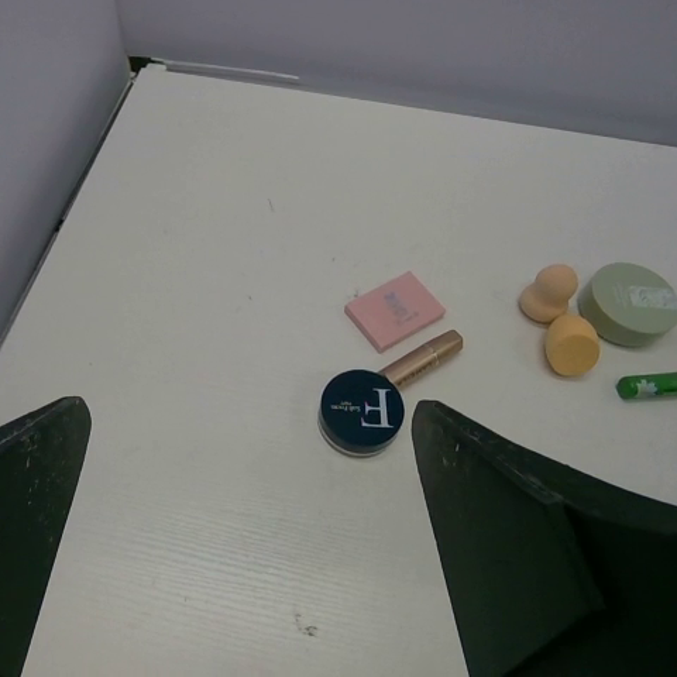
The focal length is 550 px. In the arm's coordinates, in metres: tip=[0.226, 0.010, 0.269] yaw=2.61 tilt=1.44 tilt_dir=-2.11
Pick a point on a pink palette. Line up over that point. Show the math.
Pink palette: pixel (395, 309)
Where the gripper would land: (253, 576)
Error right in the picture ≈ 0.119 m
Error up in the picture ≈ 0.216 m
Picture right, in the arm's axes = (cos(yaw), sin(yaw)) = (cos(2.61), sin(2.61)) = (-0.862, 0.507)
Picture up, in the arm's axes = (-sin(yaw), cos(yaw)) = (-0.507, -0.862)
Move = error right * picture right + error up * picture up = 0.119 * (-0.862, 0.507) + 0.216 * (-0.507, -0.862) = (-0.212, -0.126) m
New position = tip + move = (0.226, 0.010) + (-0.212, -0.126) = (0.014, -0.116) m
Length of the move = sqrt((-0.212)^2 + (-0.126)^2) = 0.247 m
Lined up to begin with (within 0.02 m)? 0.247 >= 0.02, so no
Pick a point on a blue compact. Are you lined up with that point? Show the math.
Blue compact: pixel (363, 408)
Where the gripper would land: (253, 576)
Error right in the picture ≈ 0.079 m
Error up in the picture ≈ 0.114 m
Picture right, in the arm's axes = (cos(yaw), sin(yaw)) = (cos(2.61), sin(2.61)) = (-0.862, 0.507)
Picture up, in the arm's axes = (-sin(yaw), cos(yaw)) = (-0.507, -0.862)
Move = error right * picture right + error up * picture up = 0.079 * (-0.862, 0.507) + 0.114 * (-0.507, -0.862) = (-0.126, -0.058) m
New position = tip + move = (0.226, 0.010) + (-0.126, -0.058) = (0.100, -0.048) m
Length of the move = sqrt((-0.126)^2 + (-0.058)^2) = 0.139 m
Lined up (within 0.02 m)? 0.139 >= 0.02, so no
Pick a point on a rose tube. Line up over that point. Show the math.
Rose tube: pixel (422, 357)
Where the gripper would land: (253, 576)
Error right in the picture ≈ 0.133 m
Error up in the picture ≈ 0.163 m
Picture right, in the arm's axes = (cos(yaw), sin(yaw)) = (cos(2.61), sin(2.61)) = (-0.862, 0.507)
Picture up, in the arm's axes = (-sin(yaw), cos(yaw)) = (-0.507, -0.862)
Move = error right * picture right + error up * picture up = 0.133 * (-0.862, 0.507) + 0.163 * (-0.507, -0.862) = (-0.197, -0.073) m
New position = tip + move = (0.226, 0.010) + (-0.197, -0.073) = (0.029, -0.063) m
Length of the move = sqrt((-0.197)^2 + (-0.073)^2) = 0.210 m
Lined up to begin with (within 0.02 m)? 0.210 >= 0.02, so no
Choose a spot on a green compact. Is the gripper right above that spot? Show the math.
Green compact: pixel (631, 302)
Where the gripper would land: (253, 576)
Error right in the picture ≈ 0.318 m
Error up in the picture ≈ 0.215 m
Picture right, in the arm's axes = (cos(yaw), sin(yaw)) = (cos(2.61), sin(2.61)) = (-0.862, 0.507)
Picture up, in the arm's axes = (-sin(yaw), cos(yaw)) = (-0.507, -0.862)
Move = error right * picture right + error up * picture up = 0.318 * (-0.862, 0.507) + 0.215 * (-0.507, -0.862) = (-0.383, -0.024) m
New position = tip + move = (0.226, 0.010) + (-0.383, -0.024) = (-0.157, -0.014) m
Length of the move = sqrt((-0.383)^2 + (-0.024)^2) = 0.384 m
Lined up (within 0.02 m)? 0.384 >= 0.02, so no
